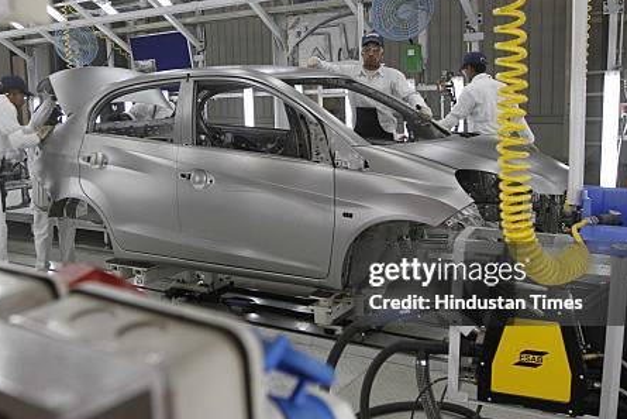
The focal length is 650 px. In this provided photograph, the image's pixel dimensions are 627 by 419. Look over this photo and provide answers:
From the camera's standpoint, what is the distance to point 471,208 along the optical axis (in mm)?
3818

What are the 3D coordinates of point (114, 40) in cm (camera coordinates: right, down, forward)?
(-287, -244, 911)

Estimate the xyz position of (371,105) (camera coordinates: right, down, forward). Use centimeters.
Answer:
(44, -79, 493)

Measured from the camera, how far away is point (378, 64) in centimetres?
602

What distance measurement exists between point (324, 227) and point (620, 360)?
202 centimetres

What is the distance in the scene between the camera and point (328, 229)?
3961 mm

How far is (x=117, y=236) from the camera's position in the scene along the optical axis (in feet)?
15.3

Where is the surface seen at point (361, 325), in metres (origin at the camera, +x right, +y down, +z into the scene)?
(0.18, 0.43, 2.44)

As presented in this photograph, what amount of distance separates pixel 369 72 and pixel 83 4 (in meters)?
5.59

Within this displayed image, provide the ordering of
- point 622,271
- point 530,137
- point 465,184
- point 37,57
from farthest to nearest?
point 37,57
point 530,137
point 465,184
point 622,271

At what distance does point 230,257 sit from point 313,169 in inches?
32.8

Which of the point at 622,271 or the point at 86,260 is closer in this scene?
the point at 622,271

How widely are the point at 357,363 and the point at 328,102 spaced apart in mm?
4704

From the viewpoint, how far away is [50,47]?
11.6 metres

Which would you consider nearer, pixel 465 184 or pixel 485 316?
pixel 485 316

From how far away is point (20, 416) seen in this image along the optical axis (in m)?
0.48

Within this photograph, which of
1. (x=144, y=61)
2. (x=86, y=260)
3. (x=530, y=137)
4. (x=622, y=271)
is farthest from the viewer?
(x=144, y=61)

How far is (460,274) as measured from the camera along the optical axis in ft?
8.05

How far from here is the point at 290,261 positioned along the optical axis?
410 cm

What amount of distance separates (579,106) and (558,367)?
65.8 inches

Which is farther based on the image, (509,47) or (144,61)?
(144,61)

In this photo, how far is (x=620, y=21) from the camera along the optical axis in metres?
7.27

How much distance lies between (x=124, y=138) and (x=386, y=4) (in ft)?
10.9
